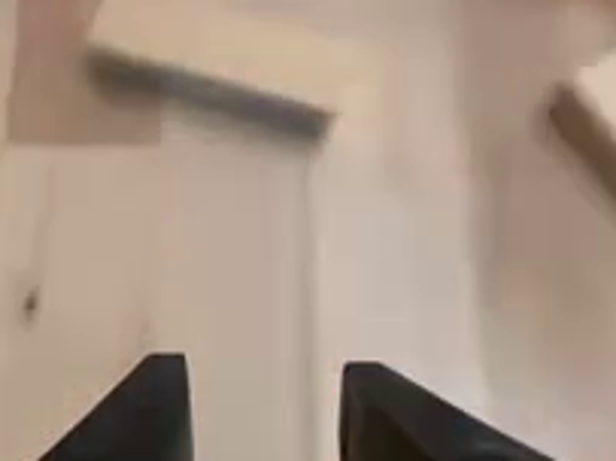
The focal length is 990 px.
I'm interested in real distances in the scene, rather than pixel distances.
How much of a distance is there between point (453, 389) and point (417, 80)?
9.4 cm

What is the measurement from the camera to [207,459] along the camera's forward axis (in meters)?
0.249

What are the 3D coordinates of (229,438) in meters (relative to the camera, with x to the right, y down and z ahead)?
(-0.021, 0.053, 0.252)

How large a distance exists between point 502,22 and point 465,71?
21 mm

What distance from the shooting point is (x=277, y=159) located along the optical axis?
28.5 centimetres

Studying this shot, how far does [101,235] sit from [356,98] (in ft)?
0.280

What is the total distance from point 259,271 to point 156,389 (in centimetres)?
17.6

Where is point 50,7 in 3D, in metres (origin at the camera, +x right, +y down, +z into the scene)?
(-0.081, -0.070, 0.301)

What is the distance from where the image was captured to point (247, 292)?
26.8 centimetres

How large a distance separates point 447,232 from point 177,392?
0.192 m

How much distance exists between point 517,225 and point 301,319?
66mm

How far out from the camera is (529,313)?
27.2cm

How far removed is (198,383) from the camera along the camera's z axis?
0.842 ft

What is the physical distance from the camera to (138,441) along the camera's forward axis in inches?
3.21

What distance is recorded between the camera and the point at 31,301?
262 millimetres

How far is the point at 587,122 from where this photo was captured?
0.941 feet

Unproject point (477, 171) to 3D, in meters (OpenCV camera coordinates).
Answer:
(0.047, -0.017, 0.288)

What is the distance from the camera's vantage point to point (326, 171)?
0.285 meters
